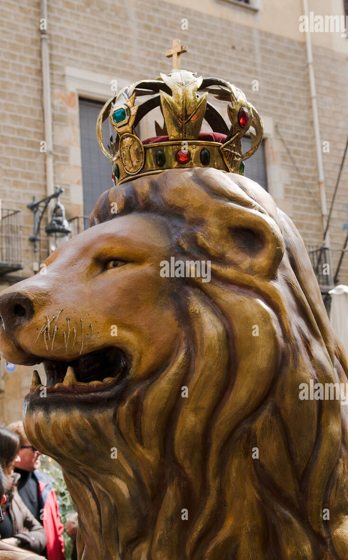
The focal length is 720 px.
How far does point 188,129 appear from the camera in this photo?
73.3 inches

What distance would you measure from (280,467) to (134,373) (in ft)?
1.30

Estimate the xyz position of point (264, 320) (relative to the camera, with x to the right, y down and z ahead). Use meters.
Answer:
(0.20, 0.09, 1.60)

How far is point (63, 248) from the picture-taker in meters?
1.78

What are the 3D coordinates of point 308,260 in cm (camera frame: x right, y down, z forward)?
(36, -5, 191)

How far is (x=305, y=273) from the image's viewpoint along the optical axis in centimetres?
183

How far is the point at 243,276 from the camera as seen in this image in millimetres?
1644

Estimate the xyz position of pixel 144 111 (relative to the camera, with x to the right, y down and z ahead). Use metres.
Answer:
(-0.08, -0.48, 2.06)

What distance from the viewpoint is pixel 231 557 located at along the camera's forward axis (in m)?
1.62

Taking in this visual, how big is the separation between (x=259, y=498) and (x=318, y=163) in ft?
43.3

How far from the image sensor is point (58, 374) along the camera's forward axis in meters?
1.70

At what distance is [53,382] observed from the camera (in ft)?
5.53

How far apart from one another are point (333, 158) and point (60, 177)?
6243 millimetres

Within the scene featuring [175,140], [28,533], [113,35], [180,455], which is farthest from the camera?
[113,35]

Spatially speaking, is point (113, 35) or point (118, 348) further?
point (113, 35)

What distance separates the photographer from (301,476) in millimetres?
1657

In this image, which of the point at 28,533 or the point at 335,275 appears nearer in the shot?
the point at 28,533

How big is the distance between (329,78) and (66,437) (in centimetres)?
1444

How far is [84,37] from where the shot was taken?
11.5m

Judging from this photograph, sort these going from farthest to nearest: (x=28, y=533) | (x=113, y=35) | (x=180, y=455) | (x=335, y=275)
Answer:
(x=335, y=275), (x=113, y=35), (x=28, y=533), (x=180, y=455)

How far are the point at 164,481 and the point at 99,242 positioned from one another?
1.89 ft

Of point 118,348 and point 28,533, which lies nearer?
point 118,348

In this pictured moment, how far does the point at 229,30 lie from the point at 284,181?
9.70 ft
